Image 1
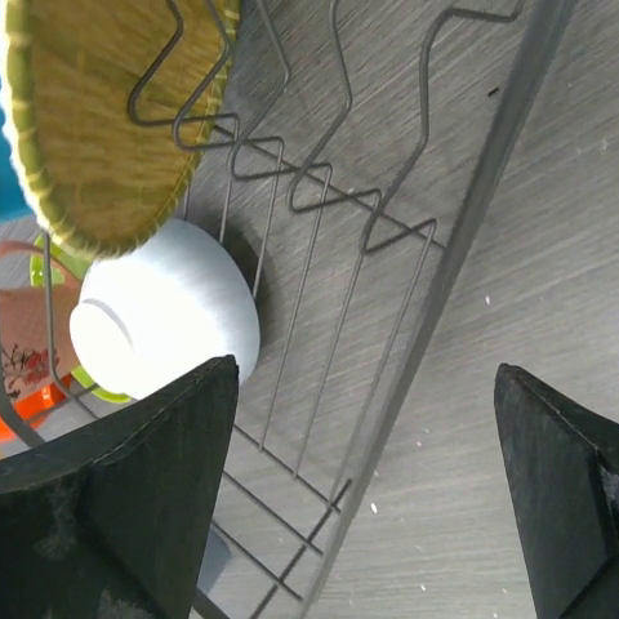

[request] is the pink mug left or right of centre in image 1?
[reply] left
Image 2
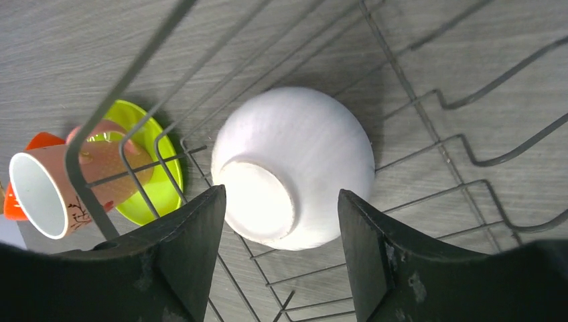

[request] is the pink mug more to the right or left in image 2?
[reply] left
